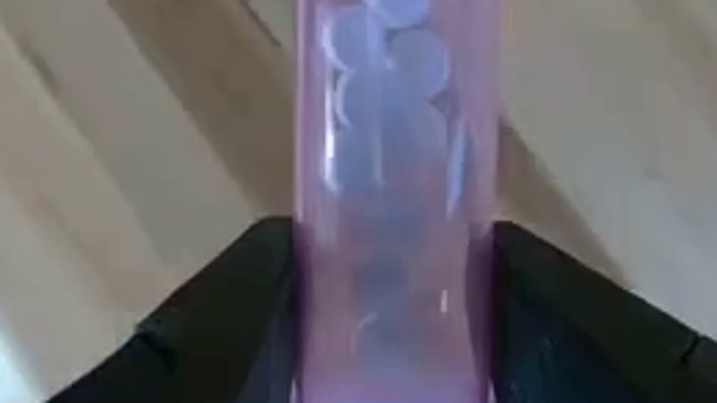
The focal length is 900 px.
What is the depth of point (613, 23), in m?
0.253
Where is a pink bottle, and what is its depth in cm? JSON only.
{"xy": [395, 158], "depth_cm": 9.6}
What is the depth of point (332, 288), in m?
0.097
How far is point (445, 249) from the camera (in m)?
0.096
